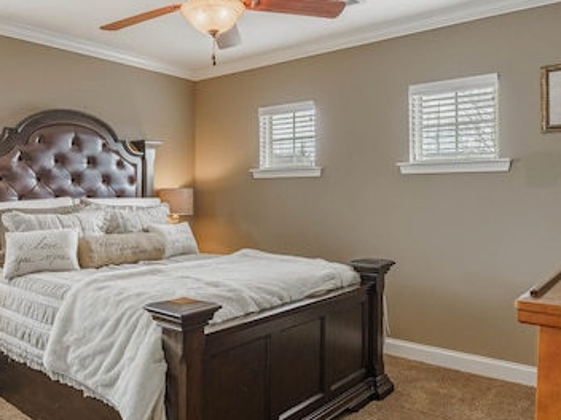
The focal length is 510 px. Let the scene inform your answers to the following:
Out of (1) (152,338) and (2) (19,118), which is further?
(2) (19,118)

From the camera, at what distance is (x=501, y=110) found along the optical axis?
368 centimetres

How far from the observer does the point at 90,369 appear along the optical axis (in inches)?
85.2

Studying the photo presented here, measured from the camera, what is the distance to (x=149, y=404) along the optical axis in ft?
6.29

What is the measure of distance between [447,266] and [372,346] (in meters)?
1.00

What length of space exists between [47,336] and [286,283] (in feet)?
4.08

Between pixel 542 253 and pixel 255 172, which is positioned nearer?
pixel 542 253

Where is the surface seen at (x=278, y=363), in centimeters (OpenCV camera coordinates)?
(-2, 74, 249)

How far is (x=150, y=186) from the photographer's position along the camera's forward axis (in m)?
4.72

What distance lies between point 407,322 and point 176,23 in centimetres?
293

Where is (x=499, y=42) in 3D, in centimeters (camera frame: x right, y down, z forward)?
(149, -117, 367)

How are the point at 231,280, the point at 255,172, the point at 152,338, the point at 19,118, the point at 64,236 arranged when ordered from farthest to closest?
1. the point at 255,172
2. the point at 19,118
3. the point at 64,236
4. the point at 231,280
5. the point at 152,338

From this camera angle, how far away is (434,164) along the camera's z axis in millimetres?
3893

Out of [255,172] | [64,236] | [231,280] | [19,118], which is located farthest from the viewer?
[255,172]

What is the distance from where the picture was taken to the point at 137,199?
14.7ft

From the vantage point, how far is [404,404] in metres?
3.21

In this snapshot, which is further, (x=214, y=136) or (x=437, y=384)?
(x=214, y=136)

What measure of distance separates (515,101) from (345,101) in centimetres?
128

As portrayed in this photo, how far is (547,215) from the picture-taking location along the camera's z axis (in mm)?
3535

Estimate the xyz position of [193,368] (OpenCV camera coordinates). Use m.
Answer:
(-0.34, 0.60, 1.94)

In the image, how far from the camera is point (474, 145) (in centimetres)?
384

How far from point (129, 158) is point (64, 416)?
101 inches

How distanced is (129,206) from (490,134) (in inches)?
112
